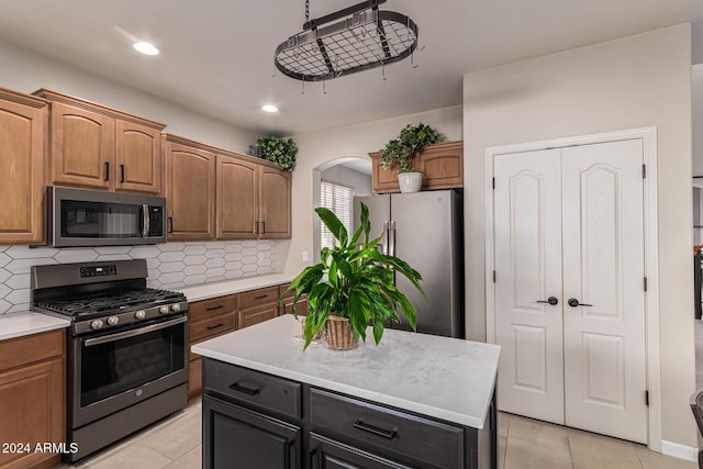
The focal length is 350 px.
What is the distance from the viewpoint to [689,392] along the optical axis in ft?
7.29

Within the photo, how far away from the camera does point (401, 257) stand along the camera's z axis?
304 cm

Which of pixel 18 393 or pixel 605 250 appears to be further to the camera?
pixel 605 250

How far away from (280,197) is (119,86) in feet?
6.48

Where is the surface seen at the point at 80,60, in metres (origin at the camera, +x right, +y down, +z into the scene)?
(-2.05, -1.31, 2.66)

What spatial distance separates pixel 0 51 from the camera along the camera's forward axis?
7.79 ft

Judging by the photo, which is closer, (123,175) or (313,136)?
(123,175)

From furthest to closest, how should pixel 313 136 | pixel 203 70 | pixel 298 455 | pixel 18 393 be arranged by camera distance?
1. pixel 313 136
2. pixel 203 70
3. pixel 18 393
4. pixel 298 455

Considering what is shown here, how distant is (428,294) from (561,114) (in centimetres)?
169

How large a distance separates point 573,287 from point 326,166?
309 centimetres

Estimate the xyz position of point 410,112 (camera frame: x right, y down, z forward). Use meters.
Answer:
(0.64, -1.33, 3.82)

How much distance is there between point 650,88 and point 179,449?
400 centimetres

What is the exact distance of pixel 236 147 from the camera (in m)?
4.29

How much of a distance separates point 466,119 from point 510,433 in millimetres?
2454

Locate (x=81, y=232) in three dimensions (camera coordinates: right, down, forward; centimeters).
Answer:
(-192, -2, 250)

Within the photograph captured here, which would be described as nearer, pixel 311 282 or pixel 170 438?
pixel 311 282

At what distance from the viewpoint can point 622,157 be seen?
242 centimetres

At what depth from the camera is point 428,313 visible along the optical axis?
290cm

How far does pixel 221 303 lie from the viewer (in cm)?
323

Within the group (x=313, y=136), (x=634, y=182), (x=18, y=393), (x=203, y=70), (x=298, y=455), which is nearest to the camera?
(x=298, y=455)

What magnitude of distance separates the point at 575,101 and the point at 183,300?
3351 mm

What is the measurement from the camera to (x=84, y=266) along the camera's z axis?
2.73m

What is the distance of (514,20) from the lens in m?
2.19
